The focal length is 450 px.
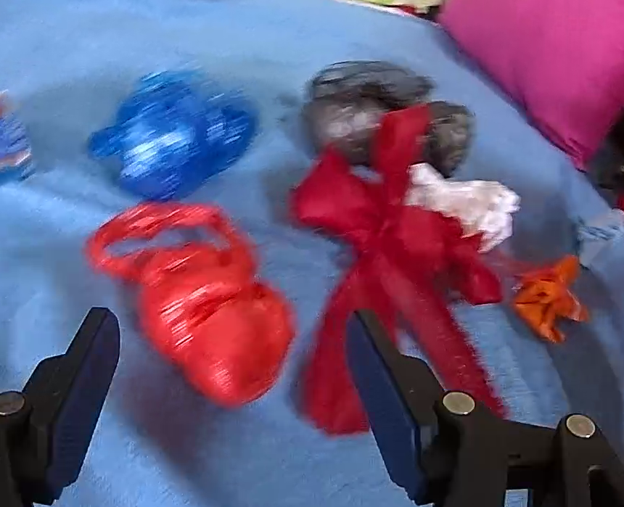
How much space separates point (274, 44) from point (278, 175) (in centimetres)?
20.1

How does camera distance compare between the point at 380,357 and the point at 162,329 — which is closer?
the point at 380,357

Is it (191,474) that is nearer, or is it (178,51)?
(191,474)

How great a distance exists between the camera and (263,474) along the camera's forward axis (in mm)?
163

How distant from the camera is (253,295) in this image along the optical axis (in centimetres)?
17.3

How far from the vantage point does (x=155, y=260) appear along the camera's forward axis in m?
0.18

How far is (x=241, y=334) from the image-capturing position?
16.6 centimetres

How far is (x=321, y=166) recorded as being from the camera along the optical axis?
9.53 inches

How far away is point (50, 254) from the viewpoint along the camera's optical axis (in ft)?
0.63

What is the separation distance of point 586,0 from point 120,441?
0.61 metres

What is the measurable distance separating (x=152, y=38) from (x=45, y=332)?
300 mm

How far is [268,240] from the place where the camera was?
0.24 metres

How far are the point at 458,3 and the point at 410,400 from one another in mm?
666

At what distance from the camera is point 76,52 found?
1.005ft

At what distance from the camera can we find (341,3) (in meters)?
0.56

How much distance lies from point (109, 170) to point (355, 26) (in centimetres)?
39.7

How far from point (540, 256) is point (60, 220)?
1.052 ft

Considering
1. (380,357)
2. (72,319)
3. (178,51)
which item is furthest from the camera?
(178,51)

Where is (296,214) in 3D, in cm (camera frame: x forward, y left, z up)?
(24.0, 0.8, 2.1)

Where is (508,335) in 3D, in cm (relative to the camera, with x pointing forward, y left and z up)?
(24.6, -11.9, -5.1)

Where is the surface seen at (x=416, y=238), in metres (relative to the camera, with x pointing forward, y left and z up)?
(0.229, -0.055, 0.007)

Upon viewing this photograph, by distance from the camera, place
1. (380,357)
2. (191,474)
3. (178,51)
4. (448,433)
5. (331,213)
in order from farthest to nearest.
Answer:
(178,51), (331,213), (191,474), (380,357), (448,433)

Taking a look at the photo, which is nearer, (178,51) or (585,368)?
(585,368)
